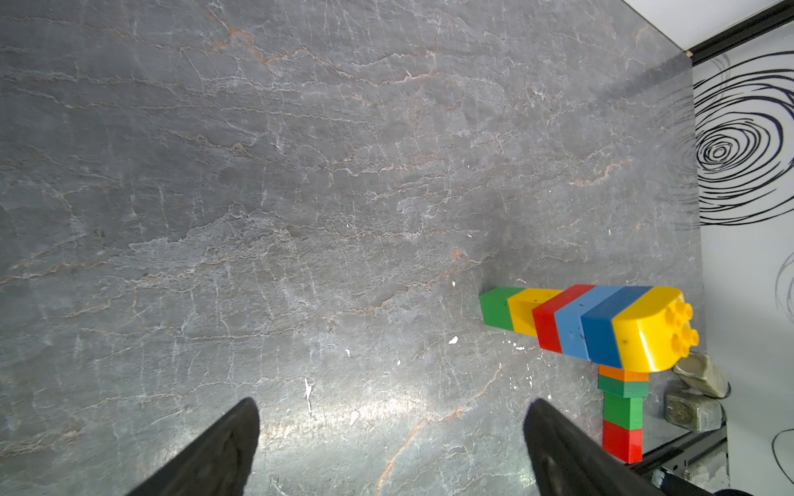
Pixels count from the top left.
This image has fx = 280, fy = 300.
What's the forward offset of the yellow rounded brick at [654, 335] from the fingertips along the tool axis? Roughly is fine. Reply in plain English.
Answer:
Roughly 6 centimeters.
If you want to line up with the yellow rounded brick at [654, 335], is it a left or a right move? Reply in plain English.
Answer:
I'd say right.
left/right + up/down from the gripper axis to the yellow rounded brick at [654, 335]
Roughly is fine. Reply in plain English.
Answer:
Move 16 centimeters right and 3 centimeters down.
